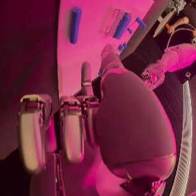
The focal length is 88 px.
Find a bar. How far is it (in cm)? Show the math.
Location: (74, 24)
Endpoints: (74, 44), (76, 7)
Size in pixels = √((76 − 74)² + (44 − 7)²) = 37 px
Actual size ≈ 4.9 cm
Distance from the camera = focal length × actual size ÷ size in pixels = 88 × 4.9 ÷ 37 = 11.7 cm
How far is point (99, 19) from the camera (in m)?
0.166
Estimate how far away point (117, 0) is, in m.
0.153
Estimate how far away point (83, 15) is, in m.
0.130
